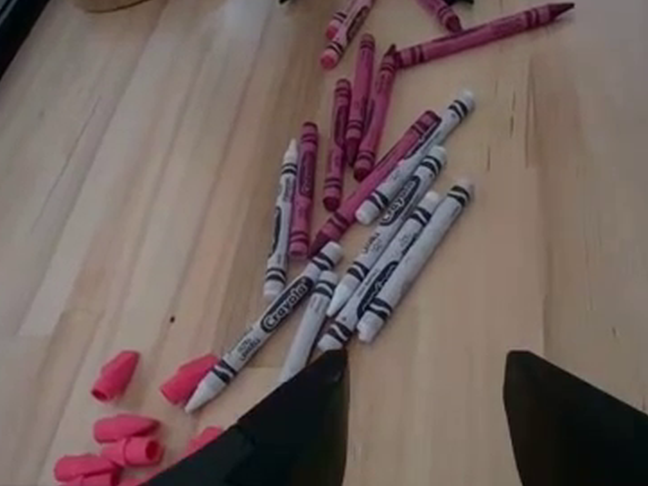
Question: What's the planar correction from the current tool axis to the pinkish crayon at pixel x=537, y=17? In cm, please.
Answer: You'd move 6.9 cm to the right and 8.0 cm up.

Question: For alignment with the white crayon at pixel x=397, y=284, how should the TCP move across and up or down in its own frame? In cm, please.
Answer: The alignment correction needed for the white crayon at pixel x=397, y=284 in gripper coordinates is 0.3 cm to the left and 2.6 cm down.

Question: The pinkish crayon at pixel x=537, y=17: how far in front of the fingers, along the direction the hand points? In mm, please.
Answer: 224 mm or so.

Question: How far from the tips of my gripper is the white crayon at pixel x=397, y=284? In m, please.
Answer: 0.124 m away.

